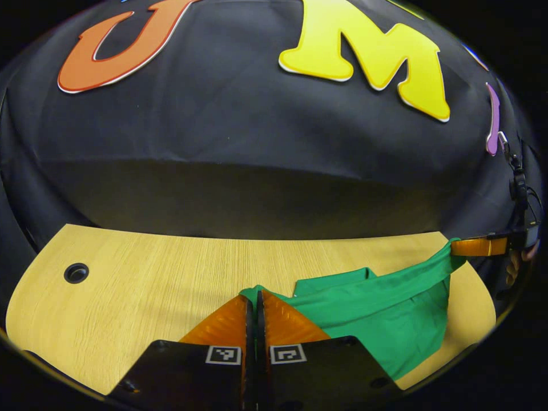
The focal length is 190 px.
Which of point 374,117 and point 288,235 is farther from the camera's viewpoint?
point 288,235

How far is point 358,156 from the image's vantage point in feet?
0.799

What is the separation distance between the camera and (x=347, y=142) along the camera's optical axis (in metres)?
0.238

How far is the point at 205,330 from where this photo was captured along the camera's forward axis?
0.076 metres

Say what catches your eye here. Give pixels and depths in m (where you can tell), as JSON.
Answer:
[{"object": "wooden table", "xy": [142, 280]}, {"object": "green shirt", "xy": [387, 319], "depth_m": 0.169}]

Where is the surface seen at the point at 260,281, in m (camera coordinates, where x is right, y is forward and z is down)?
(-0.019, 0.248, 0.127)

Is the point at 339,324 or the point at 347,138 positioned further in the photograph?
the point at 347,138

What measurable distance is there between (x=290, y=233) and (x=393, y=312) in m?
0.241

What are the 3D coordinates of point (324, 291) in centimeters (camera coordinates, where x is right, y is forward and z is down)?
(6.8, 21.1, 13.0)

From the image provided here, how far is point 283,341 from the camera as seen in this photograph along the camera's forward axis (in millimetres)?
70

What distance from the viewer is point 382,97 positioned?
19.0 centimetres

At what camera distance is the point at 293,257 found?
0.988 ft

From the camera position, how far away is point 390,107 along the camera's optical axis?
193 millimetres

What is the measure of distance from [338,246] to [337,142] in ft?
0.712

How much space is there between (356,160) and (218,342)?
0.934 feet

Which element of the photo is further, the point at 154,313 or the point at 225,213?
the point at 225,213

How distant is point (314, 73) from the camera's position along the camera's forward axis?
181 mm

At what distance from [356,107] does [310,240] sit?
0.278 meters
